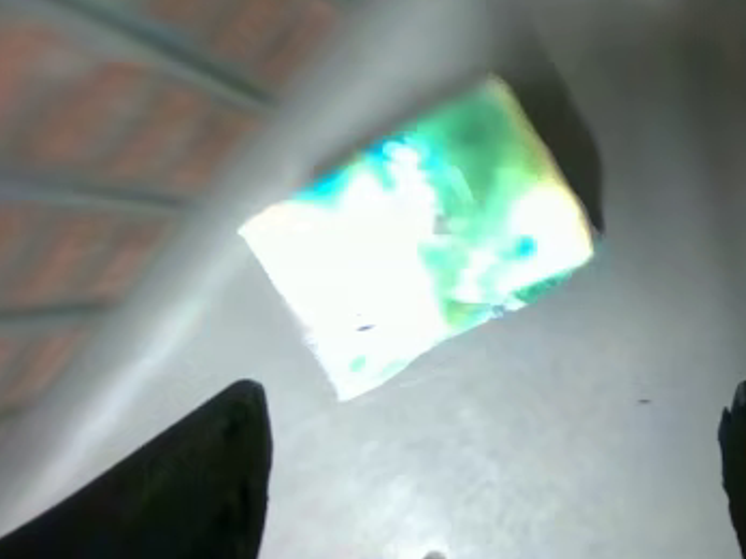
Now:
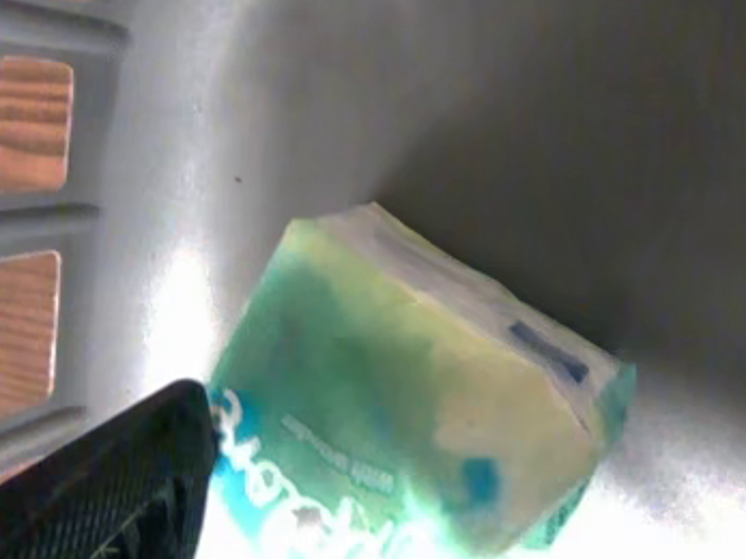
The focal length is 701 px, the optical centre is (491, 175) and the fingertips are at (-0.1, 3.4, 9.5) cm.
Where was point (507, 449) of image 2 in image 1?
[542, 237]
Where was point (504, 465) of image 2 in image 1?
[538, 243]
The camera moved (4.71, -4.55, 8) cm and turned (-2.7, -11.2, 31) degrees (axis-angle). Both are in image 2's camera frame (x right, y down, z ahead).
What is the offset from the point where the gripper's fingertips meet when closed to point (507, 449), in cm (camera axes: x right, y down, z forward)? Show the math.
Match in image 1: (542, 237)
Lens distortion: small
Without the rotation = (542, 237) rotated by (2.7, 11.2, -31) degrees = (694, 134)
Parallax in y = 134 - 449 = -315 px
Pixels from centre = 134 - 175 = -41 px
Depth = (focal length × move down - pixels from centre × move ahead) / parallax = (701 × (-4.55) - (-41) × 8) / (-315) = (-3189.55 - (-328)) / (-315) = -2861.55 / (-315) = 9.1 cm
Right of the camera = (x - centre x) × depth / focal length = (507 - 491) × 9.1 / 701 = 0.2 cm
Down from the camera = (y - centre y) × depth / focal length = (449 - 175) × 9.1 / 701 = 3.6 cm
From the fingertips = (right, down, depth) - fingertips = (0.2, 3.6, 9.1) - (-0.1, 3.4, 9.5) = (0.3, 0.2, -0.4) cm
Between the fingers? yes
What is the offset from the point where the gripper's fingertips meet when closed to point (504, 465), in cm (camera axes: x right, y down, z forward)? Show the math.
Match in image 1: (538, 243)
Lens distortion: small
Without the rotation = (538, 243) rotated by (2.7, 11.2, -31) degrees = (693, 141)
Parallax in y = 141 - 465 = -324 px
Pixels from centre = 141 - 175 = -34 px
Depth = (focal length × move down - pixels from centre × move ahead) / parallax = (701 × (-4.55) - (-34) × 8) / (-324) = (-3189.55 - (-272)) / (-324) = -2917.55 / (-324) = 9.0 cm
Right of the camera = (x - centre x) × depth / focal length = (504 - 491) × 9.0 / 701 = 0.2 cm
Down from the camera = (y - centre y) × depth / focal length = (465 - 175) × 9.0 / 701 = 3.7 cm
From the fingertips = (right, down, depth) - fingertips = (0.2, 3.7, 9.0) - (-0.1, 3.4, 9.5) = (0.3, 0.3, -0.5) cm
Between the fingers? yes
